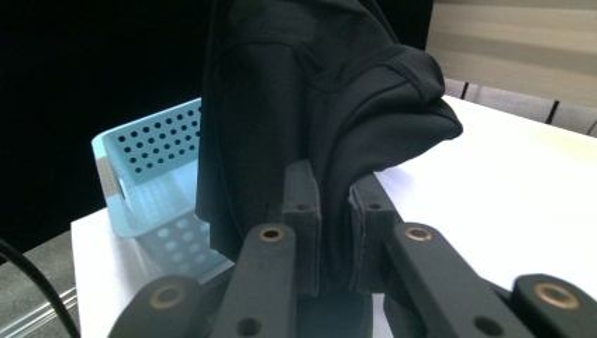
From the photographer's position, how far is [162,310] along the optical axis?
2.08 inches

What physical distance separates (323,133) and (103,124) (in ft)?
3.36

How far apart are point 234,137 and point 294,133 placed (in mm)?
37

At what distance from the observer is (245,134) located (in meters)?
0.14

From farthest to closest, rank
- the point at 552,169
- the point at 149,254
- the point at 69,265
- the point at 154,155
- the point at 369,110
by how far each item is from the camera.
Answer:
the point at 69,265 > the point at 154,155 > the point at 552,169 > the point at 149,254 > the point at 369,110

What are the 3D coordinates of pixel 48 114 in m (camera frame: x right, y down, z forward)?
(-0.699, -0.151, 0.851)

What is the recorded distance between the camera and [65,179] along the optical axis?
0.98 meters

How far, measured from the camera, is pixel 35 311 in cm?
105.2

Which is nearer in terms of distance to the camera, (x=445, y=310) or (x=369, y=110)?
(x=445, y=310)

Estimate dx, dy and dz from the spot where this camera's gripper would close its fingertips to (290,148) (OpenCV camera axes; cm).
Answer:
(-1.2, -1.5, 1.2)

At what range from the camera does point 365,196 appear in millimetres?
85

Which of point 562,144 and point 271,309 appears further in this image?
point 562,144

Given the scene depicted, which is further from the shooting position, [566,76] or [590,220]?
[566,76]

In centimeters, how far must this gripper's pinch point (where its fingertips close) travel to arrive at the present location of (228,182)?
5.9

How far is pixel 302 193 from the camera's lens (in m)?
0.09

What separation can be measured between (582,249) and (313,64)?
0.29m

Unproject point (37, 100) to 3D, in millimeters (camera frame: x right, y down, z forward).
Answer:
(-705, -184, 822)

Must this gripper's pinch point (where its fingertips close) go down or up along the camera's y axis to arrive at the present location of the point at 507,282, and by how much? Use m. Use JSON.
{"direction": "down", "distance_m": 0.085}

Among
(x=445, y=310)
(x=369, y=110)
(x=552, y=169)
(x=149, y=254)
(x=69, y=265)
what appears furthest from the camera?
(x=69, y=265)

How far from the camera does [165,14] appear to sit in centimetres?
84.8

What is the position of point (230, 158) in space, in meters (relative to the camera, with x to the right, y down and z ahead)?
(-0.033, -0.005, 0.150)

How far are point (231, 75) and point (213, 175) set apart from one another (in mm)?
52

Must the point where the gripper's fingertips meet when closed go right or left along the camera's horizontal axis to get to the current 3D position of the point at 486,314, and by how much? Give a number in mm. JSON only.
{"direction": "right", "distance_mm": 21}

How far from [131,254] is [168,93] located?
759mm

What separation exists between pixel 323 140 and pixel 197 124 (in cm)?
34.5

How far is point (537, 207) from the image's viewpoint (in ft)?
0.98

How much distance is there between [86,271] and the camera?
12.15 inches
